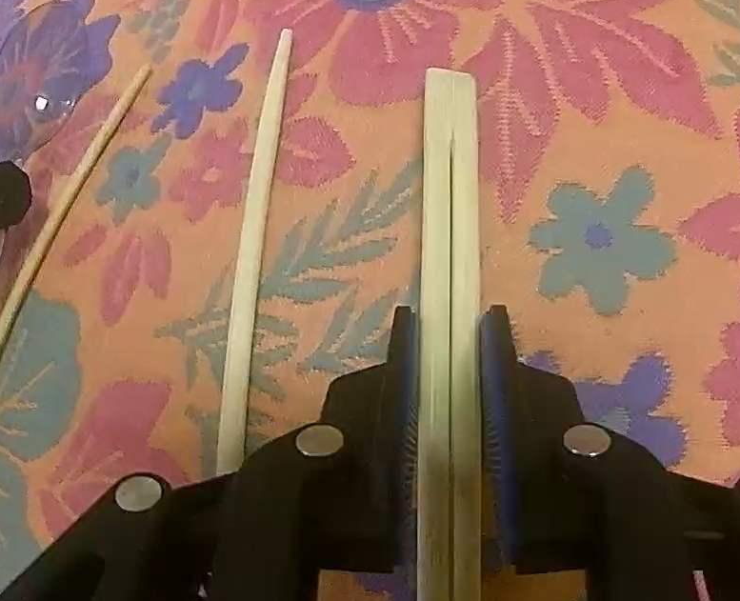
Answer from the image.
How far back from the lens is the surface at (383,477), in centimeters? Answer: Approximately 8.1 centimeters.
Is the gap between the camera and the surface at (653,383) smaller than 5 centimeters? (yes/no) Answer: No.
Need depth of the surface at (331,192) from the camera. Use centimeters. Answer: Roughly 15.3 centimeters from the viewpoint.
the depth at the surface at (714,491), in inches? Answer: Roughly 2.8 inches from the viewpoint.
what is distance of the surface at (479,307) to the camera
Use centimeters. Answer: 13.2 centimeters, roughly.
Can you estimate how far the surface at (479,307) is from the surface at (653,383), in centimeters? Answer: It's about 4.3 centimeters.
